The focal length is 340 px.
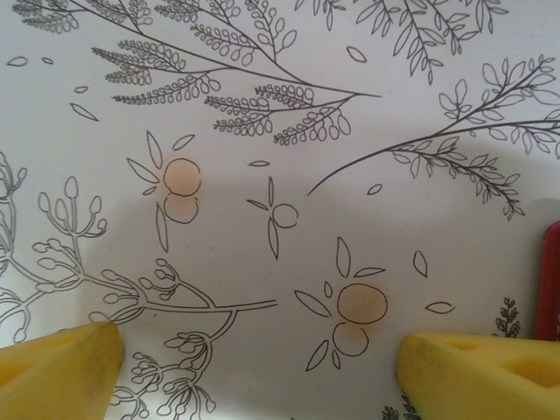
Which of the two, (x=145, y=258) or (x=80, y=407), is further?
(x=145, y=258)

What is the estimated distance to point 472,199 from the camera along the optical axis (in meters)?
0.084

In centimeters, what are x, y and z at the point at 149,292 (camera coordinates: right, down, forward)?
(-3.7, 2.3, 9.5)

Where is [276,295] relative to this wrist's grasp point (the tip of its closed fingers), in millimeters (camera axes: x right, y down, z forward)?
(-4, -12, -3)

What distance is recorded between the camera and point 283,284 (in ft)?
0.297

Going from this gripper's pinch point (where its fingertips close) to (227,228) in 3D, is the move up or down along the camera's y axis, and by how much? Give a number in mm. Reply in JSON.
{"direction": "up", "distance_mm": 29}

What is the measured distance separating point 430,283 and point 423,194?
23 mm

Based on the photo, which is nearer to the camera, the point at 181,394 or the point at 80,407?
the point at 80,407

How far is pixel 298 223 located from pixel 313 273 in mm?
14

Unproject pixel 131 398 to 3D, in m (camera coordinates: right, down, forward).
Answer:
(-0.044, 0.054, 0.098)

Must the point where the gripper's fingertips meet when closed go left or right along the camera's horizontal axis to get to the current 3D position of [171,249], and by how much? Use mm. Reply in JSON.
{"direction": "left", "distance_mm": 32}

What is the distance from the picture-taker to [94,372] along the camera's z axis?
7.9 centimetres

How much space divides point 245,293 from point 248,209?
0.074 ft

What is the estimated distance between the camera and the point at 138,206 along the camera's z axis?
0.307 feet

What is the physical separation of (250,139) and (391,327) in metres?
0.061

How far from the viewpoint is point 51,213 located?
96 millimetres

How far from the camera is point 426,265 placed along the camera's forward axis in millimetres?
86

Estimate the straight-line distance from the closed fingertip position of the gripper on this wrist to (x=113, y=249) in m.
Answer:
0.055

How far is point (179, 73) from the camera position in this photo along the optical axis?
9.0 cm

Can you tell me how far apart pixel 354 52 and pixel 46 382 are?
9.7cm

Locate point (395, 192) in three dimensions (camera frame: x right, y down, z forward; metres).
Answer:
(0.028, -0.005, 0.086)

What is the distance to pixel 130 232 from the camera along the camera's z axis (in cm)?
9.4

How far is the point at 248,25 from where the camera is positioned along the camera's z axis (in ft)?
0.286
